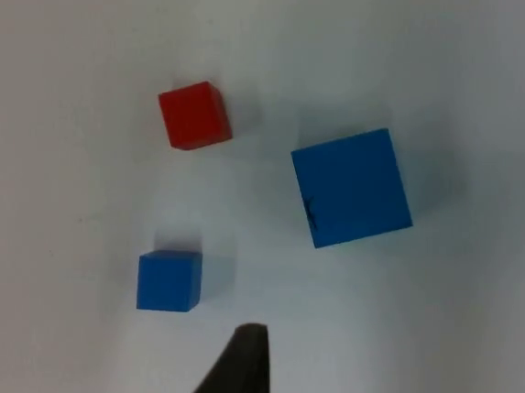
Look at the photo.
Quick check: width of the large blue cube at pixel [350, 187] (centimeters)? I'd put it at 4.8 centimeters.
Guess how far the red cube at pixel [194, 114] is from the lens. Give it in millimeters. Close to 298 millimeters.
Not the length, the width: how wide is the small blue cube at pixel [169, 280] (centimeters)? About 3.5 centimeters across.
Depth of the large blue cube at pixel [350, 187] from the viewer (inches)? The large blue cube at pixel [350, 187] sits about 10.5 inches away.
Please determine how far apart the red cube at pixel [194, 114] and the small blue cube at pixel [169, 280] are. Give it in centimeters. Somewhere around 8.9 centimeters.
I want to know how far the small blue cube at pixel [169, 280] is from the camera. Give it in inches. Its depth is about 11.7 inches.
